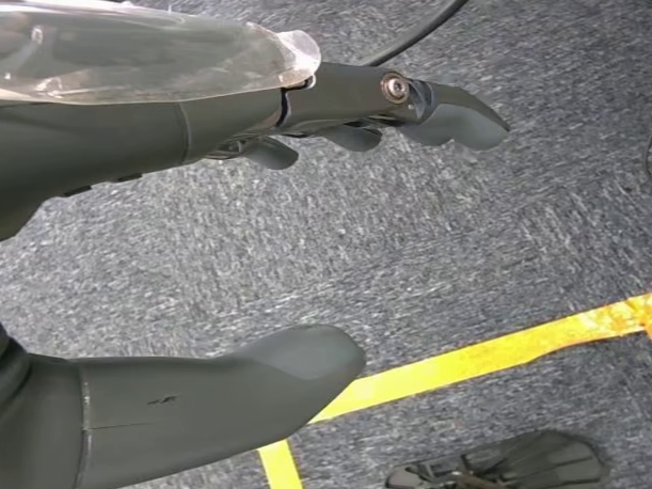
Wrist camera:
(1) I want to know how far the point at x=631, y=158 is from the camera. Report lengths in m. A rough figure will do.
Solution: Close to 0.48 metres.
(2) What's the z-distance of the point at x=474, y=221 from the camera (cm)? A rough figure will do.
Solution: 53 centimetres or so.
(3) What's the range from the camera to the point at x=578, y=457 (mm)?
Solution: 455 millimetres.
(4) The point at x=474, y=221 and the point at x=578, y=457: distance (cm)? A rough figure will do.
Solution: Best guess: 27 centimetres.
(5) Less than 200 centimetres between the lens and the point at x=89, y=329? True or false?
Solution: true
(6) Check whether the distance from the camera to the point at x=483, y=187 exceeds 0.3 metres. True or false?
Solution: true
